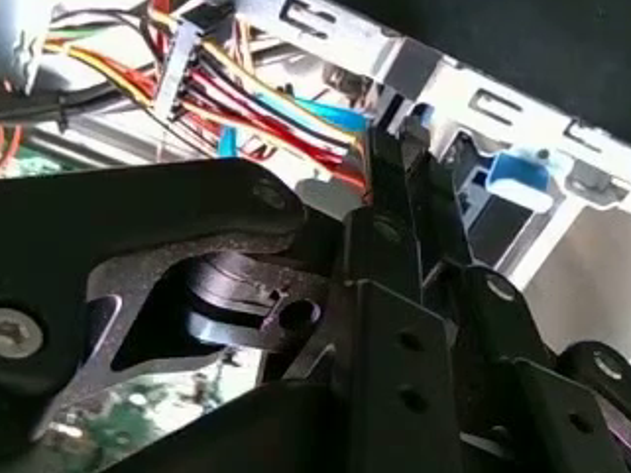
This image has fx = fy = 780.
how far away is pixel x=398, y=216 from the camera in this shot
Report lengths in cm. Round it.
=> 13cm.
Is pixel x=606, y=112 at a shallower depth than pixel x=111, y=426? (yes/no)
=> Yes.
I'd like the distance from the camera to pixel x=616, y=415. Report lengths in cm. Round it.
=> 11cm.
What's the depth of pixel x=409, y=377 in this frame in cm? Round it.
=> 9cm.
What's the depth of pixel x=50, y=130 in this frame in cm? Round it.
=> 35cm.
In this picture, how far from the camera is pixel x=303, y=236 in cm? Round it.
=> 12cm.
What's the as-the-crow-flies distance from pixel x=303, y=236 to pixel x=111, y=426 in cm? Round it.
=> 35cm.
